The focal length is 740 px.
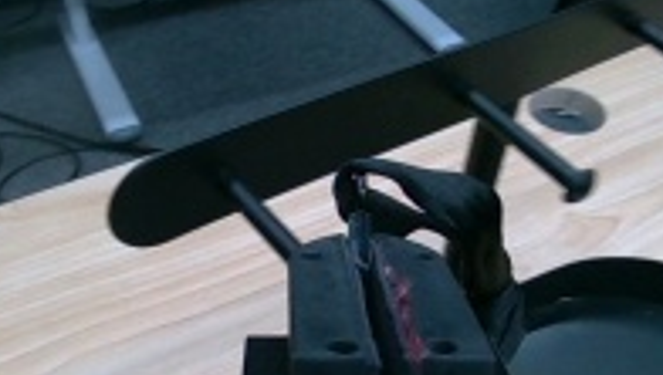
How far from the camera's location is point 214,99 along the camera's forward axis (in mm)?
1545

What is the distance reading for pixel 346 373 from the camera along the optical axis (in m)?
0.08

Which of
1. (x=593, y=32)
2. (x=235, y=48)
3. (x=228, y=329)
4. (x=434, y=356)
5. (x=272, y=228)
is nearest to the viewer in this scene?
(x=434, y=356)

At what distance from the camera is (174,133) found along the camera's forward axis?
146.1 cm

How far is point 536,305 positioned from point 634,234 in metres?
0.09

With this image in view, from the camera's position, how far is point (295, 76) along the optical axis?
161.6 cm

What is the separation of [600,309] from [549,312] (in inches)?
1.02

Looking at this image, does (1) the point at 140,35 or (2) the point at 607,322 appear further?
(1) the point at 140,35

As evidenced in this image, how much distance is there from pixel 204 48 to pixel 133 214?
1.59 metres

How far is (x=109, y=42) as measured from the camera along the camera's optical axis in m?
1.69

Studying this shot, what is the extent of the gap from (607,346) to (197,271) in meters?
0.20

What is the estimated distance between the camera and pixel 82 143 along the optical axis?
1.43 m

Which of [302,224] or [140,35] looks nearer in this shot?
[302,224]

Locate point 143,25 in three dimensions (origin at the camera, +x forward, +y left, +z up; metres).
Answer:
(1.741, 0.443, 0.378)

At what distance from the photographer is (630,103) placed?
0.50m

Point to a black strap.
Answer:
[427, 211]

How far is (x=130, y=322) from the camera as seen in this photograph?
0.35 meters

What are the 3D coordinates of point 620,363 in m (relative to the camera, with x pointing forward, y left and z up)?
(0.345, -0.135, -0.083)
